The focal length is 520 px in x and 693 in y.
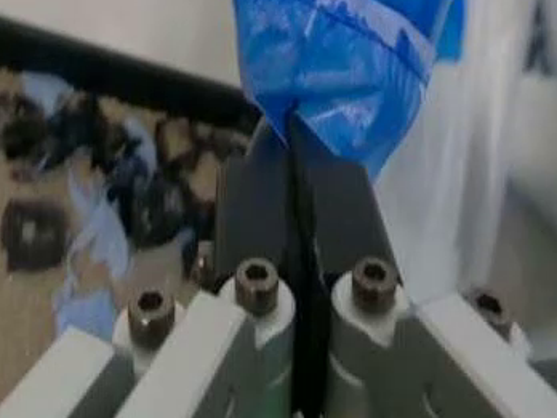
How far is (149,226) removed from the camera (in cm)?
46.2

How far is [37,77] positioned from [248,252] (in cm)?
46.7

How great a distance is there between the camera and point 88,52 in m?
0.489

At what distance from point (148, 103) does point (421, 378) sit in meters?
0.485

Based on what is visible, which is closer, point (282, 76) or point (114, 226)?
point (282, 76)

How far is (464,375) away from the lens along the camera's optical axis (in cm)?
7.1

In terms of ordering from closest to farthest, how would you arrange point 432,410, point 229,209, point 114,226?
point 432,410 → point 229,209 → point 114,226

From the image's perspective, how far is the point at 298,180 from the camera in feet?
0.367

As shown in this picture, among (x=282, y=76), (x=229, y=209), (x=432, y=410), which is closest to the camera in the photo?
(x=432, y=410)

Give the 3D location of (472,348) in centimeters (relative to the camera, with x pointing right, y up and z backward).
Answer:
(2.6, -1.4, -7.4)

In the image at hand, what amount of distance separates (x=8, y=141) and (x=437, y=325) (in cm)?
45.9

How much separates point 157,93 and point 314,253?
46.0 centimetres

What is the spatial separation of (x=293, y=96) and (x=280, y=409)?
58 mm

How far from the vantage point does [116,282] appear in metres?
0.424

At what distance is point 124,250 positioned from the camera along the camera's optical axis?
17.23 inches

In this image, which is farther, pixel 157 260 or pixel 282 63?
pixel 157 260

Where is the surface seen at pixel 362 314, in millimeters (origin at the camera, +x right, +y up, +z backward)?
(13, -12, -85)

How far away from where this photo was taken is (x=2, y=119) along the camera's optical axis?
0.457 m

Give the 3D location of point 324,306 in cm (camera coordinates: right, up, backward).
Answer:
(0.8, -1.2, -9.0)

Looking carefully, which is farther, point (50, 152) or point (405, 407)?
point (50, 152)

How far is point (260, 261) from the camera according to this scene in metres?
0.090

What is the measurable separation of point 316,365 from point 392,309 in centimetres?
1.7

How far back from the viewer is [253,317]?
87 mm
